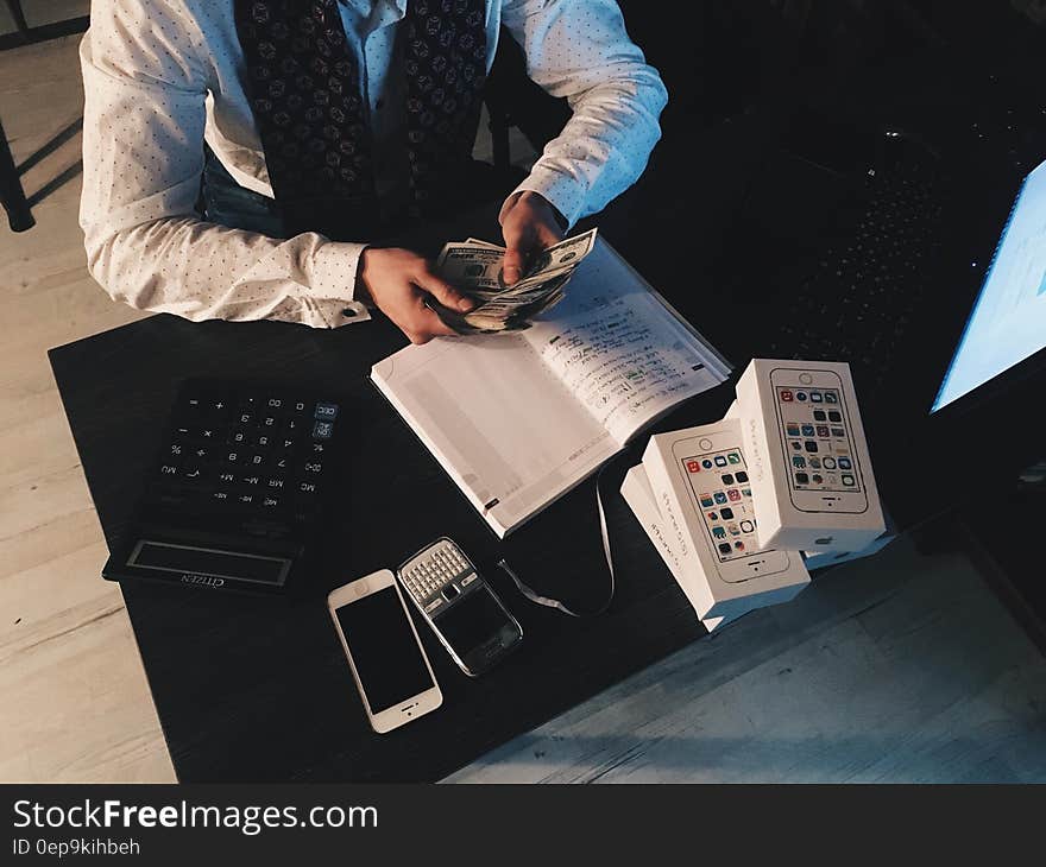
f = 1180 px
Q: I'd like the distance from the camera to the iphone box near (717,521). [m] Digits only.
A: 0.882
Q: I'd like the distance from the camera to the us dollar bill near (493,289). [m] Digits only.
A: 0.999
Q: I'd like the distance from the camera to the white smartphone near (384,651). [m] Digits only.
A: 0.891
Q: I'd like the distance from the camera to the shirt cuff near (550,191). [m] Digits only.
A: 1.060
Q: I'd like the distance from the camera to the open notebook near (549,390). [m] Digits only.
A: 0.970
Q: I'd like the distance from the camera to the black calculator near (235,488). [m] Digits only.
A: 0.924
